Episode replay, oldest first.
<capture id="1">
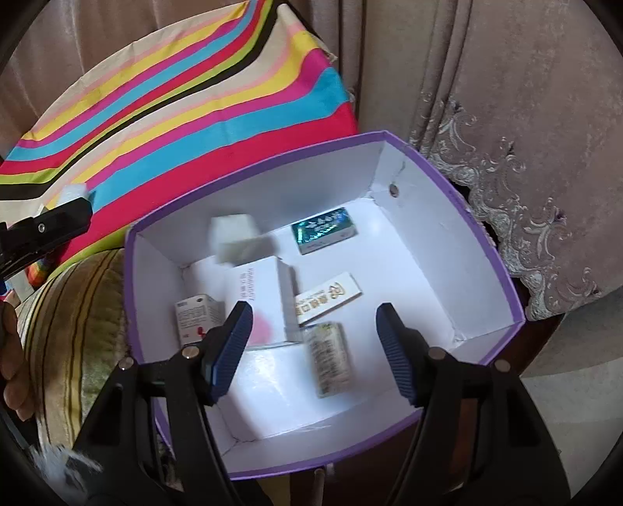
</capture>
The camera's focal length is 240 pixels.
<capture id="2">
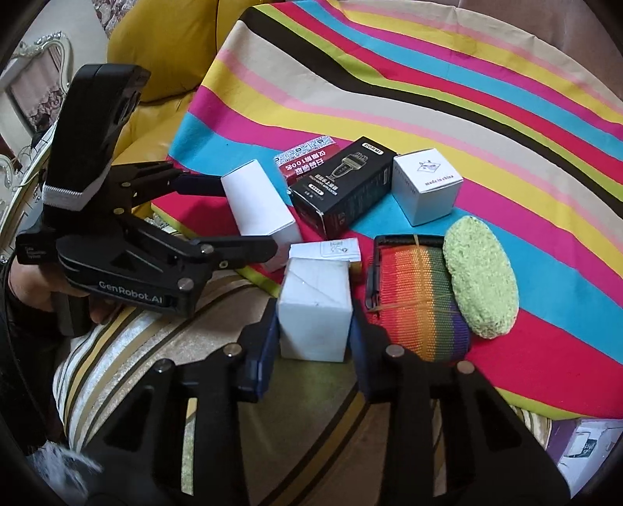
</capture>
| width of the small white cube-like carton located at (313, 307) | 33 millimetres. |
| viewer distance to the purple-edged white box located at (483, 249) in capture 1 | 177 millimetres. |
